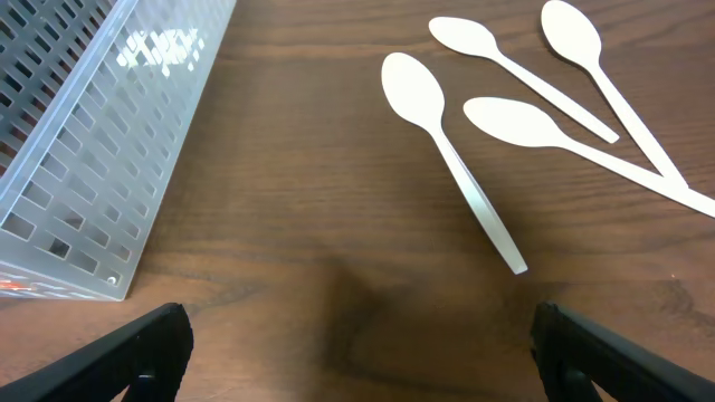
Prompt: what move, relative to the hand itself, reaches the white basket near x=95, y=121
[m]
Response: 0.124 metres to the left, 0.034 metres up and 0.098 metres forward.

